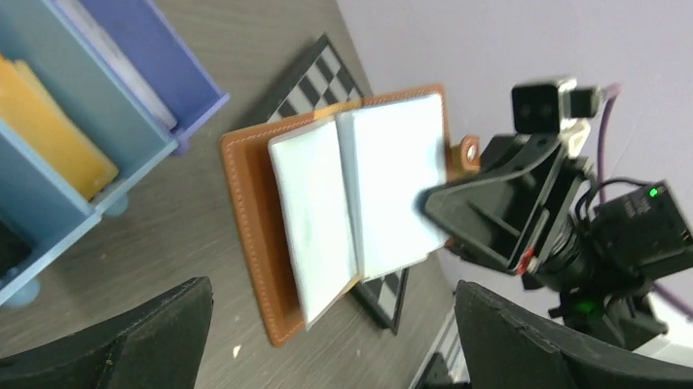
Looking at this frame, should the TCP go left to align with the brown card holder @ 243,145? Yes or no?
yes

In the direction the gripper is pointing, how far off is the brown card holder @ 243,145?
Approximately 2.3 in.

